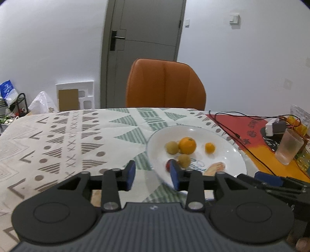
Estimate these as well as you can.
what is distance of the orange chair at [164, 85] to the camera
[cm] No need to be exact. 76
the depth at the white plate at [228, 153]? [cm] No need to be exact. 29
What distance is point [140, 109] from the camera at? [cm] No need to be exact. 48
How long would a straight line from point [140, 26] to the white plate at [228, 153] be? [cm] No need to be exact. 156
